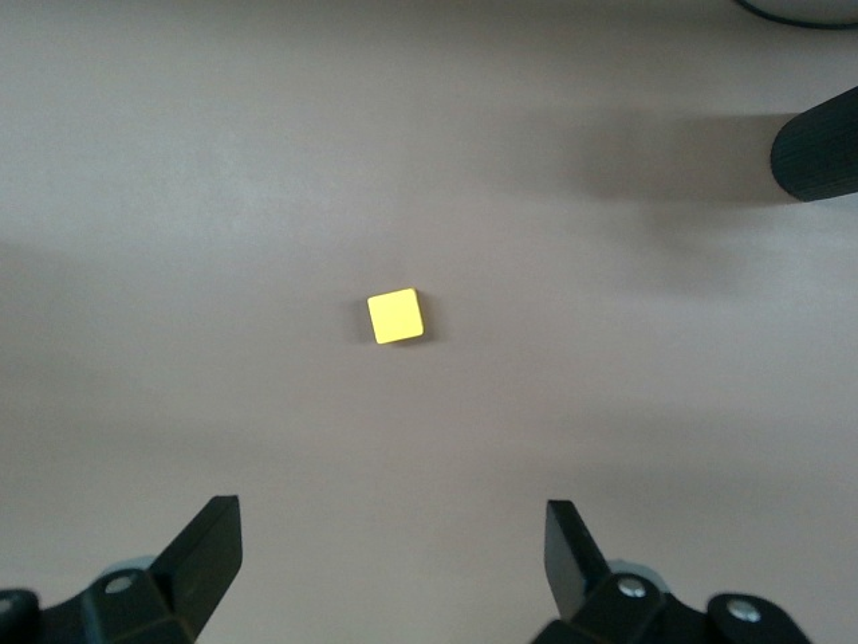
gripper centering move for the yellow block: Left: 2.4 centimetres / up: 2.8 centimetres
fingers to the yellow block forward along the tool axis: 38.2 centimetres
